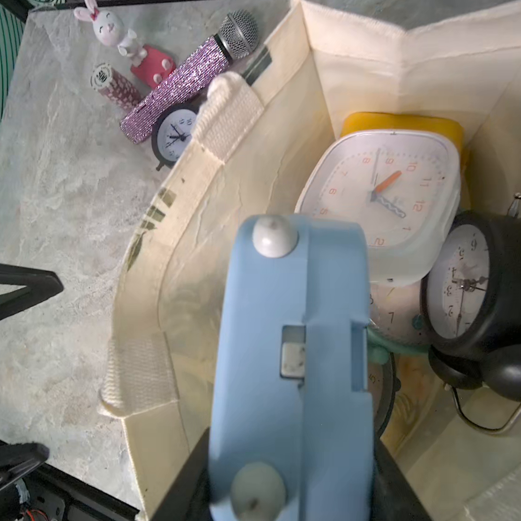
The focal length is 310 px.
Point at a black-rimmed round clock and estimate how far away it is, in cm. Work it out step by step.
Position in the image: (171, 133)
Edge pixels: (163, 165), (180, 103)
Size in the image = sqrt((180 - 163)^2 + (165 - 103)^2) = 64 px
Real size: about 8.6 cm
Distance = focal length * real size / size in the image = 310 * 8.6 / 64 = 41.7 cm
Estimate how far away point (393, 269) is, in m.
0.186
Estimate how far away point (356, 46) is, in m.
0.167
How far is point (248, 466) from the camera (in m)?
0.071
